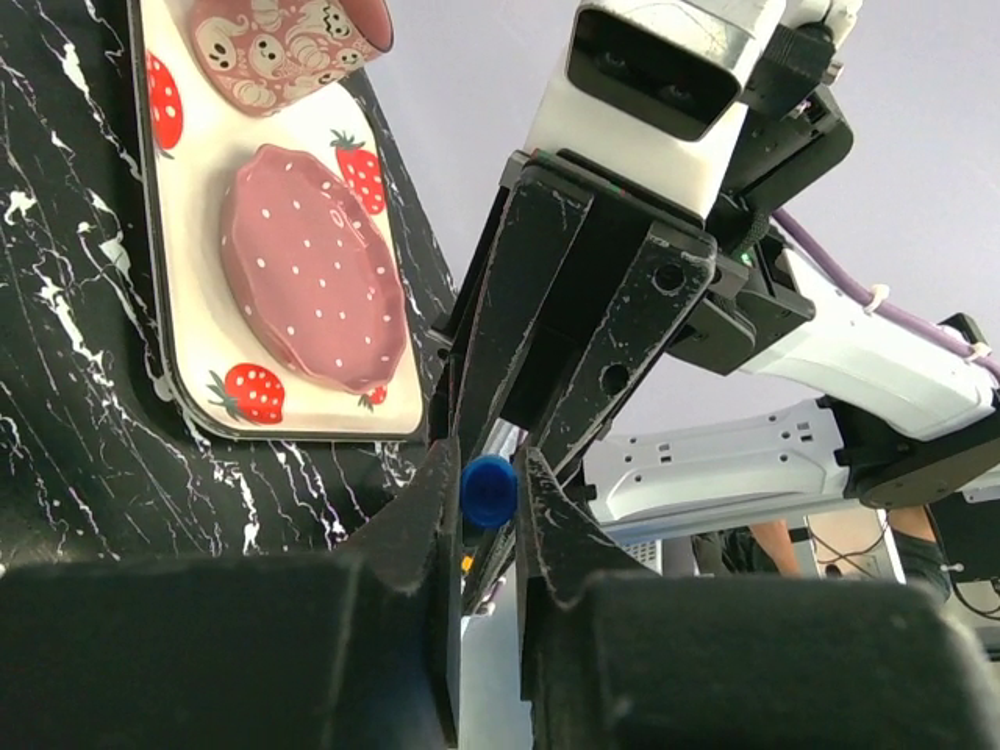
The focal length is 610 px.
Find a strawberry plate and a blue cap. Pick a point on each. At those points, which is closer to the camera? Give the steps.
Strawberry plate: at (286, 342), depth ≈ 40.9 cm
Blue cap: at (488, 499), depth ≈ 12.1 cm
Depths: 12.1 < 40.9
Closer to the camera: blue cap
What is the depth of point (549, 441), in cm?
17.9
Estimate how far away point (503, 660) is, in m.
0.608
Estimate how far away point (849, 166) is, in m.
0.644
